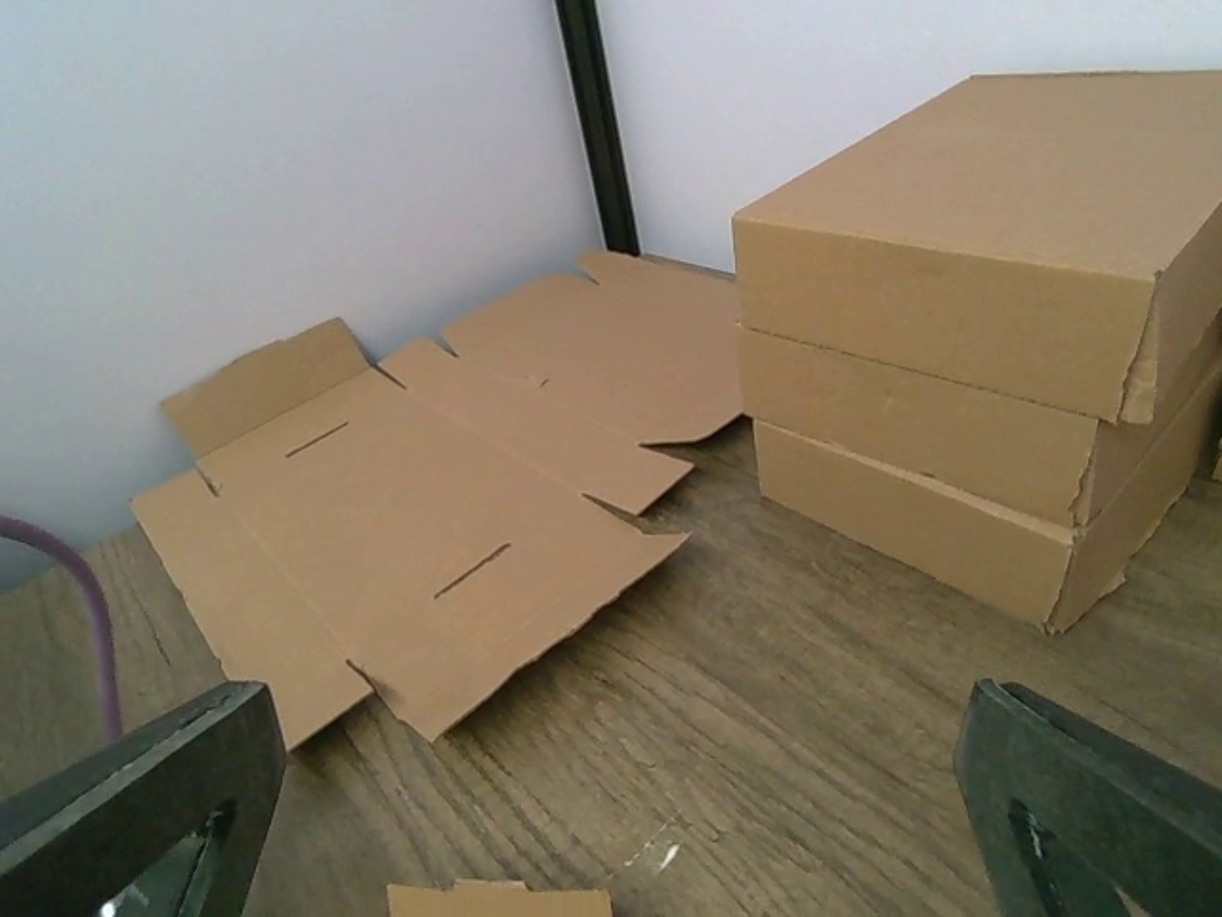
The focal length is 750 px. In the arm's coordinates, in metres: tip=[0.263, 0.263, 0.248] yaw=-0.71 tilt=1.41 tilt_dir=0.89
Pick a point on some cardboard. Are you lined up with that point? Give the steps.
Cardboard: at (1016, 243)
Spot straight below the gripper: below the image
Gap right in the image ≈ 0.149 m
Gap up in the image ≈ 0.226 m
Image right, in the arm's axes = (cos(yaw), sin(yaw)) = (cos(-0.71), sin(-0.71)) = (0.758, -0.652)
Image up, in the arm's axes = (-sin(yaw), cos(yaw)) = (0.652, 0.758)
Move = gap right * image right + gap up * image up = 0.149 * (0.758, -0.652) + 0.226 * (0.652, 0.758) = (0.260, 0.074) m
Goal = tip + move = (0.263, 0.263) + (0.260, 0.074) = (0.523, 0.337) m
Distance to move = sqrt(0.260^2 + 0.074^2) = 0.270 m
Lined up (within 0.02 m)? 0.270 >= 0.02, so no
